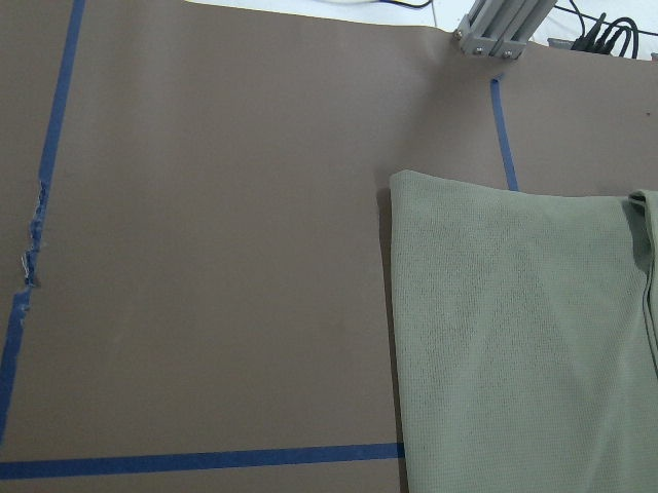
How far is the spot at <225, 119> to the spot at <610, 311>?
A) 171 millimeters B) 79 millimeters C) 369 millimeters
C) 369 millimeters
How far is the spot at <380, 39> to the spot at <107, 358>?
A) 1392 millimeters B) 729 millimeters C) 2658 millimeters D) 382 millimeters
D) 382 millimeters
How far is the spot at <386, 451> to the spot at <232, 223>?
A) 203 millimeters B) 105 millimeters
A) 203 millimeters
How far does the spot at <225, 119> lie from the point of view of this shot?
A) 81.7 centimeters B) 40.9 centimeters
B) 40.9 centimeters
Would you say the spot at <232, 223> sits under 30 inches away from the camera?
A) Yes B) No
A) Yes
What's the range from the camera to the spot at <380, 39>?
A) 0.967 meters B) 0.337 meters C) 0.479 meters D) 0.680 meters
C) 0.479 meters
